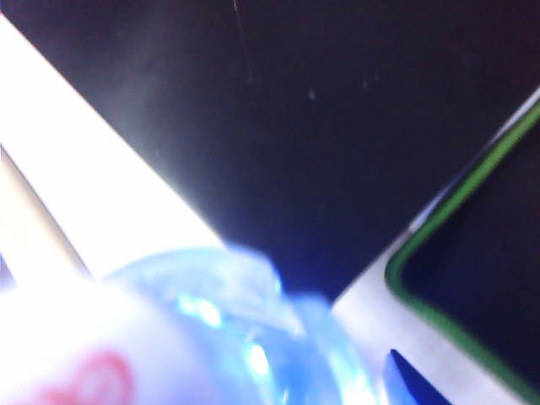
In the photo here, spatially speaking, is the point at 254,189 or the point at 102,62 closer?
the point at 254,189

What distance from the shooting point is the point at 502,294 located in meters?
0.135

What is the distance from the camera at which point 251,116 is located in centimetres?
15.1

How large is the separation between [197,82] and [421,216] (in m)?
0.107

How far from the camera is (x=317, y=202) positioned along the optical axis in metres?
0.135

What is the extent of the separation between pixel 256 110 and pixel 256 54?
0.029m

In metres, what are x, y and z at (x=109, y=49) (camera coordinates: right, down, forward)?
(-0.076, -0.070, 0.178)

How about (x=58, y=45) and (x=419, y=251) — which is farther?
(x=58, y=45)

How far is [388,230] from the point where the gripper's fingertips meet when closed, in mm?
63

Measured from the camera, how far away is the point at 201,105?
0.516 feet

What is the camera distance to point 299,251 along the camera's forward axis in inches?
5.27

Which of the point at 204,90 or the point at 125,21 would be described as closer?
the point at 204,90

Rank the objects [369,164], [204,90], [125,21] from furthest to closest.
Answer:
[125,21]
[204,90]
[369,164]

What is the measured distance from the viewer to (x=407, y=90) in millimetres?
145

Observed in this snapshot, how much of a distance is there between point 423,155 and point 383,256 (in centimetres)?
4.1

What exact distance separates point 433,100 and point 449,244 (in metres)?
0.054

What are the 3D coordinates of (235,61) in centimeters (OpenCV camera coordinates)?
(-1.7, -6.0, 16.4)

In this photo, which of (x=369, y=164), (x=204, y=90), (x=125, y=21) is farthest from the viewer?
(x=125, y=21)

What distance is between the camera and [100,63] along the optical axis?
0.576 ft

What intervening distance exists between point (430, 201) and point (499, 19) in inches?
3.30

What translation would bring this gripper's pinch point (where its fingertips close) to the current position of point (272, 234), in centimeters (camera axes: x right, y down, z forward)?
(0.8, -2.5, 4.1)

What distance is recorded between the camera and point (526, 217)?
0.144 meters

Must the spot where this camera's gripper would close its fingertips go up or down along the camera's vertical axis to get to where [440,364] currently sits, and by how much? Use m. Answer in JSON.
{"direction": "down", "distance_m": 0.039}

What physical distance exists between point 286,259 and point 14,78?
6.48 inches

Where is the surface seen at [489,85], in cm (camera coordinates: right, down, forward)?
(7.9, -4.3, 14.2)

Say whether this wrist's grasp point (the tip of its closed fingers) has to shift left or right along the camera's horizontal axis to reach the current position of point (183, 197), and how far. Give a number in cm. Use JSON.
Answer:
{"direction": "left", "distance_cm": 2.5}

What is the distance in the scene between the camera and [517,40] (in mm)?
147
